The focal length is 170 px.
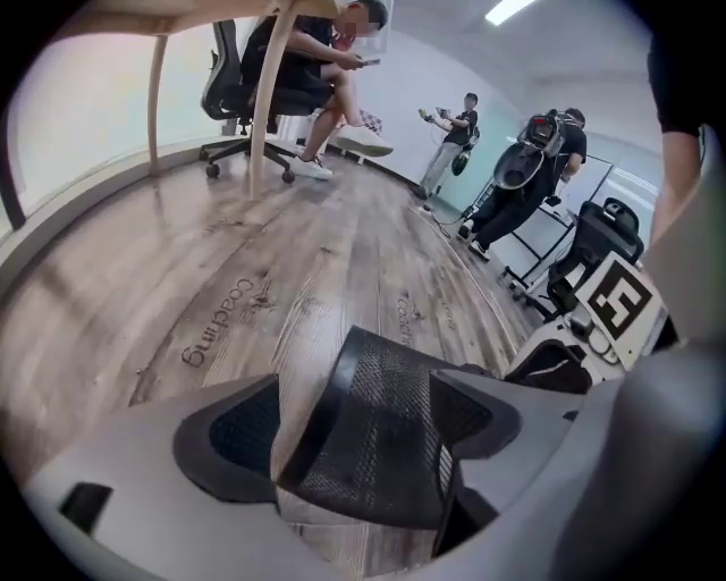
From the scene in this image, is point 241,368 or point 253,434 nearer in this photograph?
point 253,434

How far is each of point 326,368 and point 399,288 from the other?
34.4 centimetres

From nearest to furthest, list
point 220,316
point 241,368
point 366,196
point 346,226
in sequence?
point 241,368 → point 220,316 → point 346,226 → point 366,196

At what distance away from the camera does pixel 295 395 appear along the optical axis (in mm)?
237

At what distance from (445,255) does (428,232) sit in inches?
11.04

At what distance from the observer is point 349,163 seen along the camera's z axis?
199.1cm

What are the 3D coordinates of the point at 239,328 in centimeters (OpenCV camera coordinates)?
(-21.4, 6.8, 26.6)

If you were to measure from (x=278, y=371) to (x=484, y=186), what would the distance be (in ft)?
11.747

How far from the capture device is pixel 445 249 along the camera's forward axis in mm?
1038

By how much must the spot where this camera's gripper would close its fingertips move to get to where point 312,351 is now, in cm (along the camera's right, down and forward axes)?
(-9.5, 5.8, 18.9)

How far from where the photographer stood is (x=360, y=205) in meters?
0.924

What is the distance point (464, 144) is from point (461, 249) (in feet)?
5.265

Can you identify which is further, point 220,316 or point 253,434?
point 220,316

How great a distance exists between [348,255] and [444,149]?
2.446 meters

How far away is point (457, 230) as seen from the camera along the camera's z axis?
1715 millimetres

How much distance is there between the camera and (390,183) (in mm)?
2051

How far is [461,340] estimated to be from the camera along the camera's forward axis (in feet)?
1.600

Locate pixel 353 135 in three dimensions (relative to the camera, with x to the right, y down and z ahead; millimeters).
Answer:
(-31, -765, 670)

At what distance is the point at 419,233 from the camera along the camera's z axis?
1016 mm

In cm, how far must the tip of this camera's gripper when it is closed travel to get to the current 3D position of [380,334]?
28.5

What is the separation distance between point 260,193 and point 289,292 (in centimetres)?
54.7

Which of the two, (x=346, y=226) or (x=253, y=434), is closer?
(x=253, y=434)

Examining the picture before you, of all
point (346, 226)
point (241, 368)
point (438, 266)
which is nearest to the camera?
point (241, 368)

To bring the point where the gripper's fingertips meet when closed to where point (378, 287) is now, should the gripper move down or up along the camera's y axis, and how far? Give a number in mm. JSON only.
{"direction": "up", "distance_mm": 63}

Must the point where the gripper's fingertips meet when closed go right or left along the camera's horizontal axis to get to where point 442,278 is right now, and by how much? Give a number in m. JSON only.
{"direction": "right", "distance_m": 0.365}

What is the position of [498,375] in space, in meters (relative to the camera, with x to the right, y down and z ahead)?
(0.474, 0.288, 0.454)

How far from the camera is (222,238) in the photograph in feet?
1.235
